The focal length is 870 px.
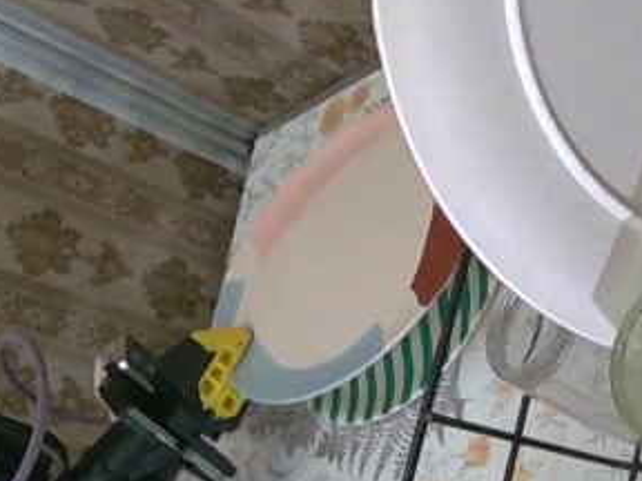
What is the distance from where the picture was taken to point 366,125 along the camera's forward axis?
0.676 metres

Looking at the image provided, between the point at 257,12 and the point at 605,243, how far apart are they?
58.2 cm

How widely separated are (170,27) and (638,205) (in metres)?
0.650

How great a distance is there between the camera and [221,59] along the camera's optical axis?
88.8 centimetres

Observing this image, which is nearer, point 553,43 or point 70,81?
point 553,43

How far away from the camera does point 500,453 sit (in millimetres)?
482

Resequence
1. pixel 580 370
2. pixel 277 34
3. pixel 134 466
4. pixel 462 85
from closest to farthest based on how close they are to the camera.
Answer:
pixel 462 85 → pixel 580 370 → pixel 134 466 → pixel 277 34

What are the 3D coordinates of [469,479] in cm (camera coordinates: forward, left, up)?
(49.5, -8.7, -14.0)

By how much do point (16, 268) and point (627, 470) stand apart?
0.629 meters

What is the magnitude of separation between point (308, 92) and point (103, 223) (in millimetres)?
246

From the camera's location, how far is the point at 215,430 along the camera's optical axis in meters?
0.608

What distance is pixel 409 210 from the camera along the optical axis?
601mm

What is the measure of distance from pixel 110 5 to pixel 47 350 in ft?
1.074

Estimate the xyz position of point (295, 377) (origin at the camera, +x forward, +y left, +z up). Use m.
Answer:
(0.608, 0.017, -0.096)

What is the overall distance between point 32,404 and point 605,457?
57.2 centimetres

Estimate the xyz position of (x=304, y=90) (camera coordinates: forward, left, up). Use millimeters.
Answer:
(908, 15, 152)

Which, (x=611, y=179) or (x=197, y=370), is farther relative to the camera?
(x=197, y=370)

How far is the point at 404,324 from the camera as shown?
0.548 m

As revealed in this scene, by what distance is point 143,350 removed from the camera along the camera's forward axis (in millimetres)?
648

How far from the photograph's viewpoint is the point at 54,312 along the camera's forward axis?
2.835 ft

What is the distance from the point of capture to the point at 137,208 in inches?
36.83

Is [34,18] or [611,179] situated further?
[34,18]

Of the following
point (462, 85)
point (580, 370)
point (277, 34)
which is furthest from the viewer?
point (277, 34)
